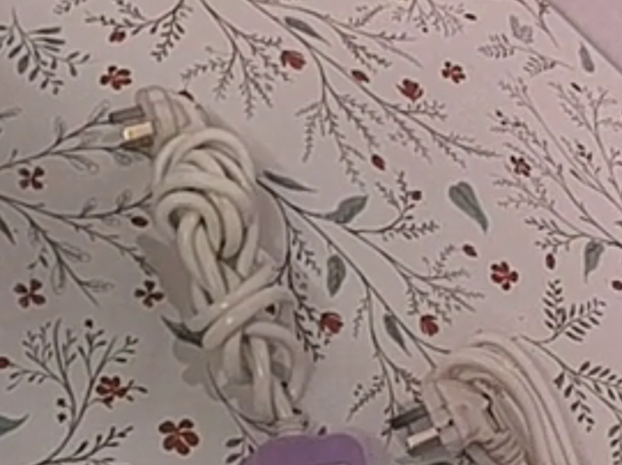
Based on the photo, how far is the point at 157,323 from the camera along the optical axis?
0.349 metres

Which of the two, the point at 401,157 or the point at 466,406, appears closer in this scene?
the point at 466,406

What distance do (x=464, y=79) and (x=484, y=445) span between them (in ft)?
0.802

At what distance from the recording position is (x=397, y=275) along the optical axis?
40.3 cm

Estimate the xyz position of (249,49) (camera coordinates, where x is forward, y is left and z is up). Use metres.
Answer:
(0.450, 0.034, 0.107)

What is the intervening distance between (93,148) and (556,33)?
353mm

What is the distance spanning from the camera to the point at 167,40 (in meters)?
0.435

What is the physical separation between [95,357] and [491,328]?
0.203m

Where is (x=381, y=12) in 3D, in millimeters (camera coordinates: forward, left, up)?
(501, -48, 143)

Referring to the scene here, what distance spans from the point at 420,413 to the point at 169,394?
0.112 metres

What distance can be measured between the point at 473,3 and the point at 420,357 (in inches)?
10.95

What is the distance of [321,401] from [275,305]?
57 mm

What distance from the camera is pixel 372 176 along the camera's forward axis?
42.9 centimetres

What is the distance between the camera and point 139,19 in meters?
0.437

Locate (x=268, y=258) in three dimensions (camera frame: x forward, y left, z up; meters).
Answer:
(0.352, 0.019, -0.012)

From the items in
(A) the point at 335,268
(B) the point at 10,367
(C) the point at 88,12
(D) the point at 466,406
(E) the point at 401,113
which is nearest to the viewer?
(B) the point at 10,367

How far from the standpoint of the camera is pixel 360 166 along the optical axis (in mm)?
430

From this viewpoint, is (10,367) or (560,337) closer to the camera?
(10,367)

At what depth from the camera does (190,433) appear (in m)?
0.329

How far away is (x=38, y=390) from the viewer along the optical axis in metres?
0.316

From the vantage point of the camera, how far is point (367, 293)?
0.391 meters

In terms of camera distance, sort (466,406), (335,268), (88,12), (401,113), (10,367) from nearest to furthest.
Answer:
1. (10,367)
2. (466,406)
3. (335,268)
4. (88,12)
5. (401,113)

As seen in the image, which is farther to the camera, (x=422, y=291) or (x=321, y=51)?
(x=321, y=51)
